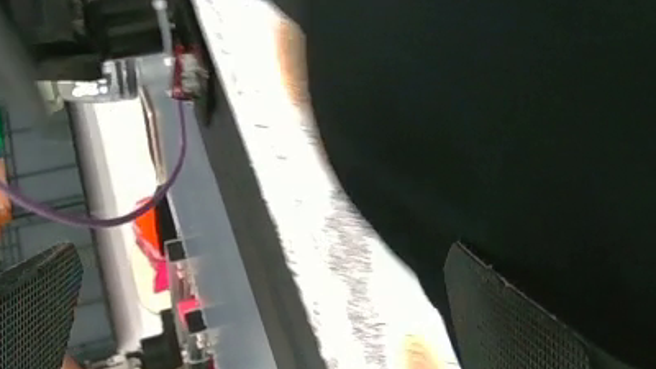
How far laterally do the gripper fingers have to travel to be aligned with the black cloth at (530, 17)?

2.0 inches to the right

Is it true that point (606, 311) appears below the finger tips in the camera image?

yes

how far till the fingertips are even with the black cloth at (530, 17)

0.7 inches

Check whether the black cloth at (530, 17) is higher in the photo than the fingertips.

yes

